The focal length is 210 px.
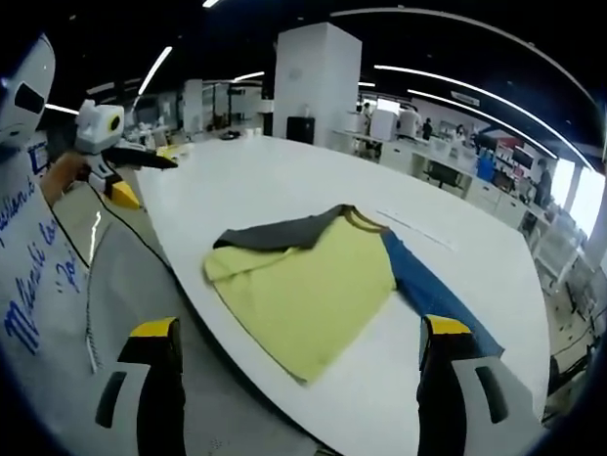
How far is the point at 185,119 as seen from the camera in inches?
197.65

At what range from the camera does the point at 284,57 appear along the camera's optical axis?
252.9 cm

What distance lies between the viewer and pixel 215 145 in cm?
138.8

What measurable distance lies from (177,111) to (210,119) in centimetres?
118.9

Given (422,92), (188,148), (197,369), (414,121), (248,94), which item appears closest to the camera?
(197,369)

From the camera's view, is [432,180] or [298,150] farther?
[432,180]

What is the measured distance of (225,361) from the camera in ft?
0.80

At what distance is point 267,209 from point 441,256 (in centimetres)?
50.6

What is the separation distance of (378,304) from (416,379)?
154mm

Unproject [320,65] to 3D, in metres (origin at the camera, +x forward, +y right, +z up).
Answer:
(2.292, 0.249, 2.339)

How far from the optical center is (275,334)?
0.28 metres

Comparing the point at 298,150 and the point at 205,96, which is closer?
the point at 298,150

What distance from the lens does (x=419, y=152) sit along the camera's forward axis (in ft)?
6.80

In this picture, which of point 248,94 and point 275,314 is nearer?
point 275,314

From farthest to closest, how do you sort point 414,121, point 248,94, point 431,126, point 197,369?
point 248,94 → point 431,126 → point 414,121 → point 197,369

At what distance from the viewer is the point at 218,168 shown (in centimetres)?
89.9

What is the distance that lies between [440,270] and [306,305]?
0.34 meters

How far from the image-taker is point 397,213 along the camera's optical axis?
640mm

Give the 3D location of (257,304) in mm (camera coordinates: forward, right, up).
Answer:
(319, -75, -126)

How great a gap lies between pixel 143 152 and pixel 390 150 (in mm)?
2533

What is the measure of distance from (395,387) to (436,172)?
338.8 centimetres

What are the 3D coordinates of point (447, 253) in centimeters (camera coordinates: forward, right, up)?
(47.3, 40.0, -7.1)

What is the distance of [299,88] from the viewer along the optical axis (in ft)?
8.74
